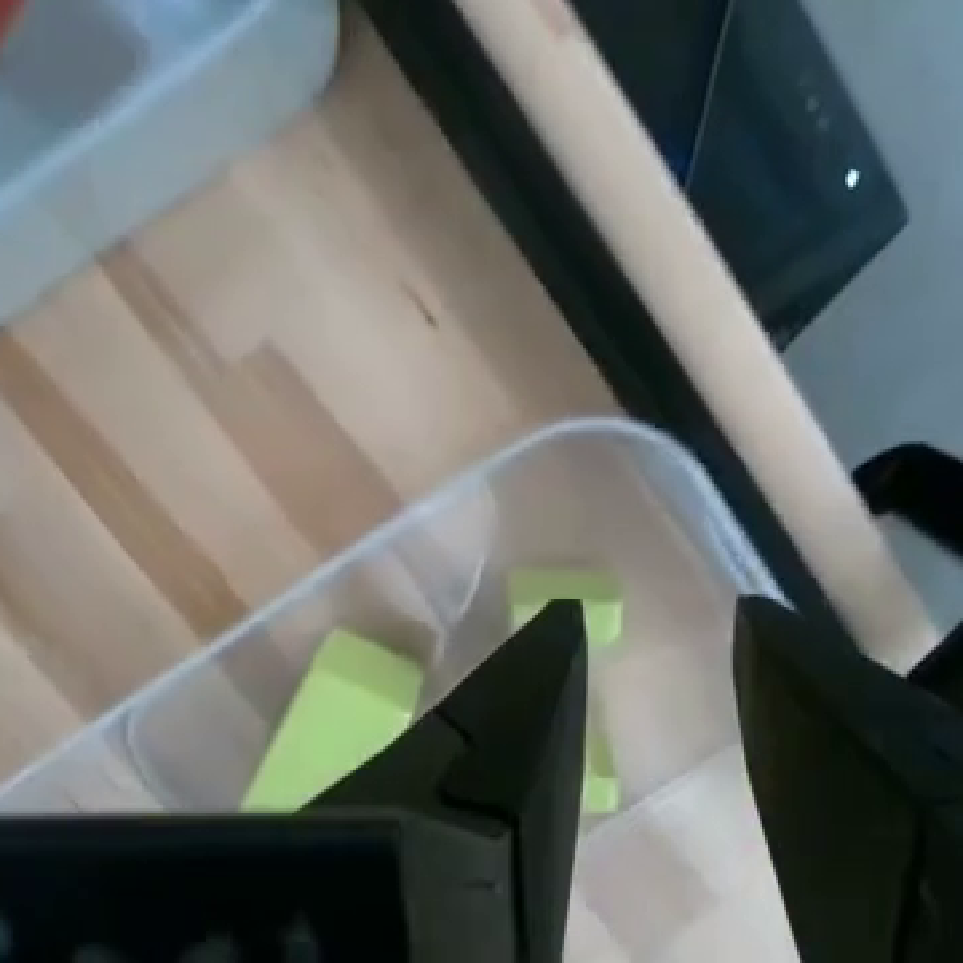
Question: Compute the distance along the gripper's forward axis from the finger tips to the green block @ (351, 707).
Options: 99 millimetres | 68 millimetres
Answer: 99 millimetres

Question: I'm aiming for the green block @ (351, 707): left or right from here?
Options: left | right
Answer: left

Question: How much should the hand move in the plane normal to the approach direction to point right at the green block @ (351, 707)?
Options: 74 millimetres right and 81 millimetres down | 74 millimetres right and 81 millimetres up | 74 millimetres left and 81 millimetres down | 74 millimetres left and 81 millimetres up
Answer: 74 millimetres left and 81 millimetres down

